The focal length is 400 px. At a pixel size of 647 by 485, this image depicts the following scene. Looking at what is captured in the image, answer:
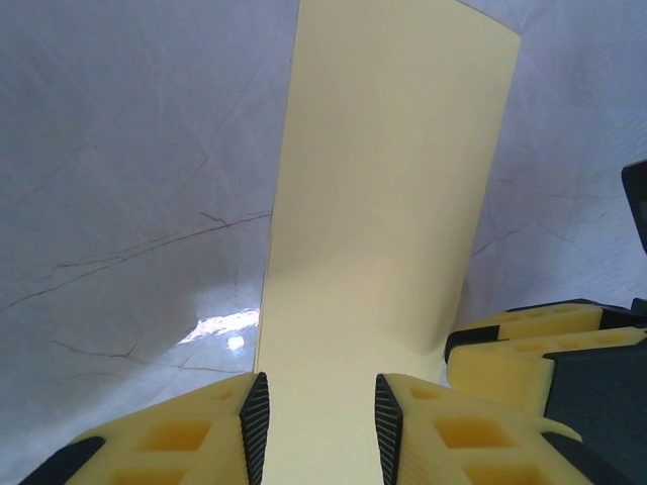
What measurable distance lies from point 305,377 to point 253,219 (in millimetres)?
60

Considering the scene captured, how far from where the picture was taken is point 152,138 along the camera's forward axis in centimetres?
8.6

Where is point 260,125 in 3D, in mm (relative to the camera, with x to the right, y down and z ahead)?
(-14, -30, 100)

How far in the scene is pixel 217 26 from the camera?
8.7 centimetres

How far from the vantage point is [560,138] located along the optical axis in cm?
19.7

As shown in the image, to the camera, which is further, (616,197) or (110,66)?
(616,197)

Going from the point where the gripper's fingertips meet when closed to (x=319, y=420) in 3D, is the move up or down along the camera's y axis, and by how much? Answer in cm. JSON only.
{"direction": "down", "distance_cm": 3.0}

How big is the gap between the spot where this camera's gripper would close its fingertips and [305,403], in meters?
0.049

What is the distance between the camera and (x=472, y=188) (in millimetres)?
163

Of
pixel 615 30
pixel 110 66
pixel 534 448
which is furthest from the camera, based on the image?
pixel 615 30

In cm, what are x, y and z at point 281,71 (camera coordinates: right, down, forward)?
(-0.9, -4.3, 9.9)

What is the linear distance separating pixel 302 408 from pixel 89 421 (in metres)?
0.067

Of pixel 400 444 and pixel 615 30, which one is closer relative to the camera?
pixel 400 444

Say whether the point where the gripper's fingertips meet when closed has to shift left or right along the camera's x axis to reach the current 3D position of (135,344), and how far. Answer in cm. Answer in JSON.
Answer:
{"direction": "left", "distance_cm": 4.5}

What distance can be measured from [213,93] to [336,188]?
0.045 m

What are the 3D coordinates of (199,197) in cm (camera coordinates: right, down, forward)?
(-2.8, -1.1, 9.5)

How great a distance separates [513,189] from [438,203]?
0.055m

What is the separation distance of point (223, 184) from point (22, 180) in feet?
0.133

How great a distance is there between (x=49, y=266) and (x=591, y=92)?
0.813 ft

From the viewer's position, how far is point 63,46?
7.2cm

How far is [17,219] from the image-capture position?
0.247 feet

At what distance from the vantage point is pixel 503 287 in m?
0.204

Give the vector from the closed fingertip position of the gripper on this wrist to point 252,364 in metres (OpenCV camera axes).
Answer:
(-0.020, 0.001, 0.026)

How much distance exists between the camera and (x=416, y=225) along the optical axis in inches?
5.79

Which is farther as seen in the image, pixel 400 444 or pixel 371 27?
pixel 371 27

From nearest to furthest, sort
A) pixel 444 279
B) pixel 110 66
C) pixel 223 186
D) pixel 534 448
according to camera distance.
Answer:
pixel 534 448
pixel 110 66
pixel 223 186
pixel 444 279

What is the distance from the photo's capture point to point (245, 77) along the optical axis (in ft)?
0.309
